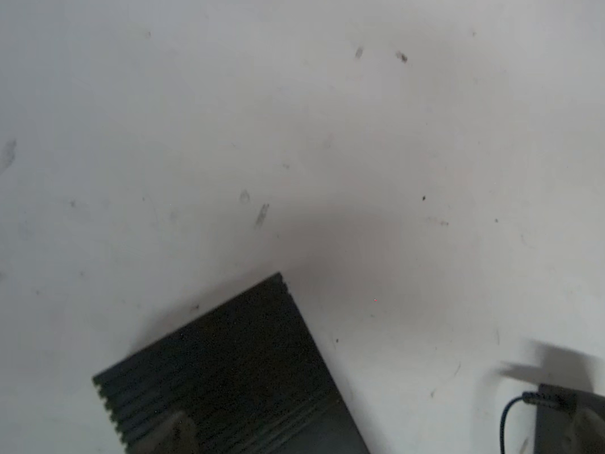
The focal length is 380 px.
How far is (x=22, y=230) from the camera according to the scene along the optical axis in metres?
0.17

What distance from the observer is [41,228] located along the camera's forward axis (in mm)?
173

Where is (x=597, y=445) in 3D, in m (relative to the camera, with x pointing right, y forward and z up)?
(0.063, 0.073, -0.044)

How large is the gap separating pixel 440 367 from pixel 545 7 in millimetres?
217

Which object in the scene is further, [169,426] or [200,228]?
[200,228]

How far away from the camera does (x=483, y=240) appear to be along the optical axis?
0.18 meters

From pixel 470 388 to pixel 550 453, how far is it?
4.1cm

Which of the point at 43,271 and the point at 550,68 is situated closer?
the point at 43,271

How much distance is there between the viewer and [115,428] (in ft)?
0.45

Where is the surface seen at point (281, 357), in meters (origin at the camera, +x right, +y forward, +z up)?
(-0.006, 0.145, -0.044)

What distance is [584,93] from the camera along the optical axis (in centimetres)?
20.6

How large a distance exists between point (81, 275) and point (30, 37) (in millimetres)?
99

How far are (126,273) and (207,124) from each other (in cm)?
6.8

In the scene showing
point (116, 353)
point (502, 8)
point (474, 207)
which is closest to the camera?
point (116, 353)

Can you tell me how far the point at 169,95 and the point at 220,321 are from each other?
0.333 ft

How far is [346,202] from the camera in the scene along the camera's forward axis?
18.3 cm

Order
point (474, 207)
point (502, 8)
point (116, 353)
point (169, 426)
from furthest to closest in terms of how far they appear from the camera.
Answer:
point (502, 8), point (474, 207), point (116, 353), point (169, 426)

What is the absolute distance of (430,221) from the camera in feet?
0.60

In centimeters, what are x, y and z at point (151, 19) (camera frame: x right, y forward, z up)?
(-6.8, 19.3, 9.1)

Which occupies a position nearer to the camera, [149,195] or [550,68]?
[149,195]

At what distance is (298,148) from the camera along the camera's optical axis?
0.19 meters

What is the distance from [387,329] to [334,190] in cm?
6.6

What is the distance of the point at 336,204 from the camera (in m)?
0.18
